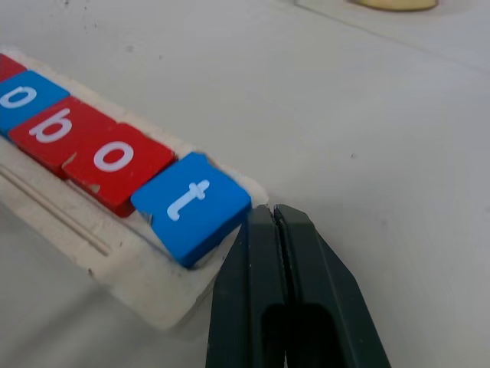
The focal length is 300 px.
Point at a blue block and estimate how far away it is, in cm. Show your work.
Pixel: (194, 205)
Edges: (157, 234), (228, 176)
Size in pixels = √((228 − 157)² + (234 − 176)²) = 92 px
True size ≈ 3.0 cm
Distance = focal length × true size / size in pixels = 300 × 3.0 / 92 = 9.8 cm
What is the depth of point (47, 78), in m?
0.147
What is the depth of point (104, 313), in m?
0.093
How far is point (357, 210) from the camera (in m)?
0.114
